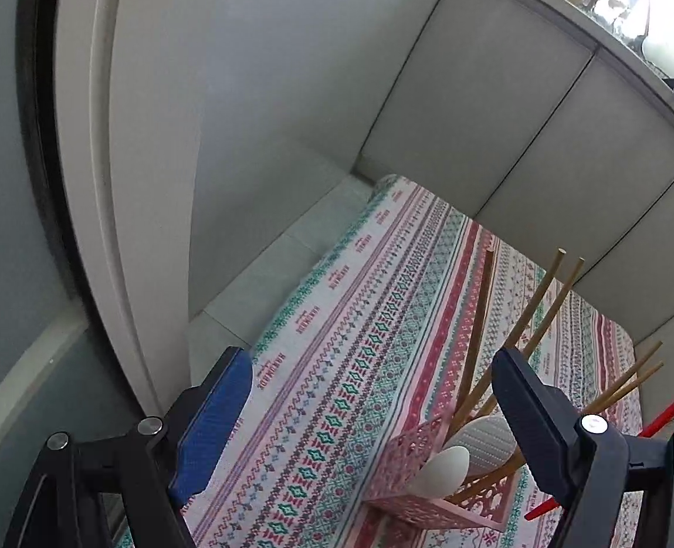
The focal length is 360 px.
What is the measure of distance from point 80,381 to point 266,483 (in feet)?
0.52

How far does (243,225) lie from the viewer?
62.8cm

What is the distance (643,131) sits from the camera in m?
0.62

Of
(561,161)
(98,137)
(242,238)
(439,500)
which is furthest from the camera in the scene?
(561,161)

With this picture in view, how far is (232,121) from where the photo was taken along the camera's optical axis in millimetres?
392

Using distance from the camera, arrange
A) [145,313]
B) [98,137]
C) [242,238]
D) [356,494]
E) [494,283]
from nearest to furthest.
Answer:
[98,137] < [145,313] < [356,494] < [494,283] < [242,238]

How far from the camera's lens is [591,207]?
2.673ft

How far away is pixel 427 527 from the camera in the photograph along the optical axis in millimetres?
242

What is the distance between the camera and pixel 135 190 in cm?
13.7

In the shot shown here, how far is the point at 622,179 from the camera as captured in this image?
724 mm

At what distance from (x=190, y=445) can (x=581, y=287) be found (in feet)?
4.00

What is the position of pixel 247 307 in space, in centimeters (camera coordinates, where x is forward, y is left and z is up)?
(73.5, 18.7, -7.0)

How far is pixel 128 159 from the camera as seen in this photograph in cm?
12.0

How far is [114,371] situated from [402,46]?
85.6 cm

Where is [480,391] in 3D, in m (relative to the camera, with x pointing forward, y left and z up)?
(0.198, -0.086, -0.072)

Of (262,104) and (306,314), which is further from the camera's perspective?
(262,104)

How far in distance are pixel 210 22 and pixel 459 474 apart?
0.24m

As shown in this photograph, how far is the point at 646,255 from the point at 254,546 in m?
1.19

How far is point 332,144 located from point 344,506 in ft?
2.38

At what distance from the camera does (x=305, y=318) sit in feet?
1.18

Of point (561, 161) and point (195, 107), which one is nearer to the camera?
point (195, 107)

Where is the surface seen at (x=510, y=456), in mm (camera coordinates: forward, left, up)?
(194, -109, -122)

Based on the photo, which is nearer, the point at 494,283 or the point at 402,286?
the point at 402,286
